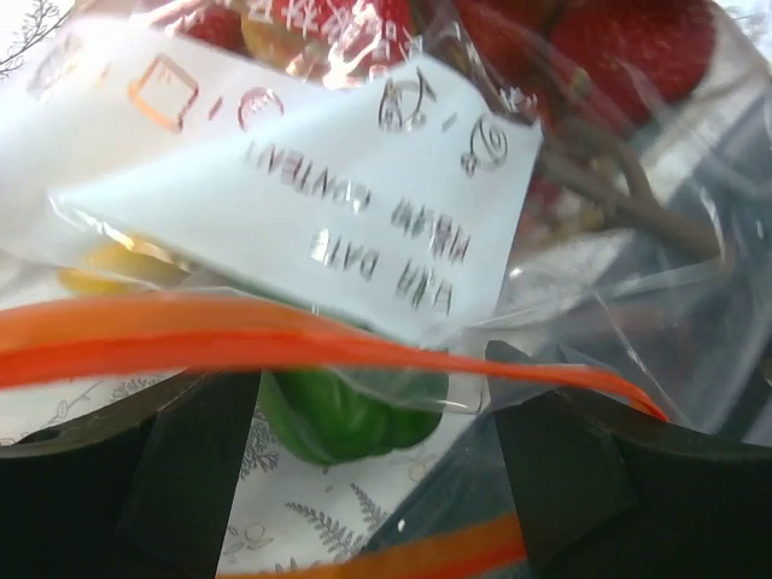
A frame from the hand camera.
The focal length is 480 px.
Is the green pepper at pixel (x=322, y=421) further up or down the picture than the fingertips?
Down
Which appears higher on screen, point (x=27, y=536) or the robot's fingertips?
The robot's fingertips
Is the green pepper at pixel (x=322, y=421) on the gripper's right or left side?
Left!
